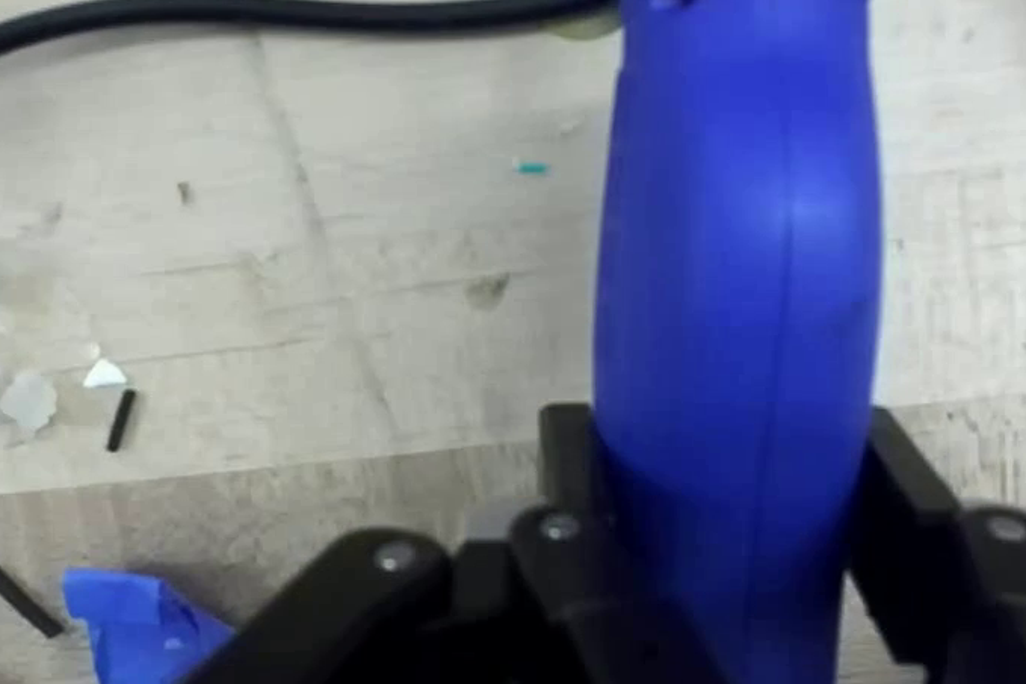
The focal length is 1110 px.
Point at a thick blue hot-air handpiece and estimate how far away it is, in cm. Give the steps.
Location: (736, 319)
Opposite edges: (597, 314), (875, 330)
Size in the image = sqrt((875 - 597)^2 + (330 - 314)^2) = 278 px
Real size ≈ 3.5 cm
Depth = focal length * real size / size in the image = 1110 * 3.5 / 278 = 14.0 cm
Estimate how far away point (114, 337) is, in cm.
22.7
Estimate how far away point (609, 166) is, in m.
0.150
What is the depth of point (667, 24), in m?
0.141
